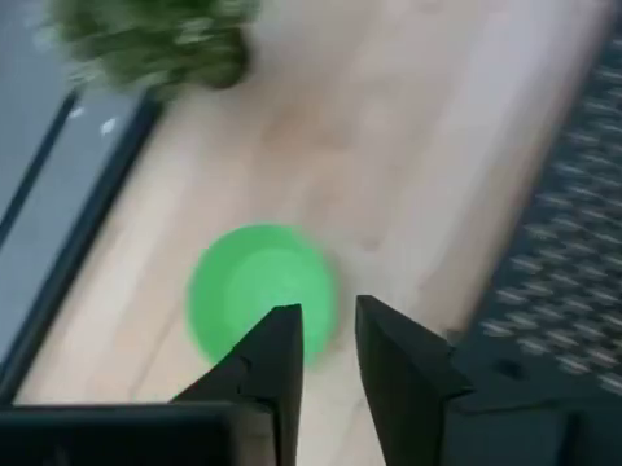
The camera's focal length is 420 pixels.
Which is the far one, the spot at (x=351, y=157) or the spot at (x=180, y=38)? the spot at (x=351, y=157)
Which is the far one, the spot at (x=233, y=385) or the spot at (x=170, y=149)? the spot at (x=170, y=149)
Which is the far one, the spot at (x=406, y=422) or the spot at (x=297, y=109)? the spot at (x=297, y=109)
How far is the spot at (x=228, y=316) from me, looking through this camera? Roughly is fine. 0.38 m
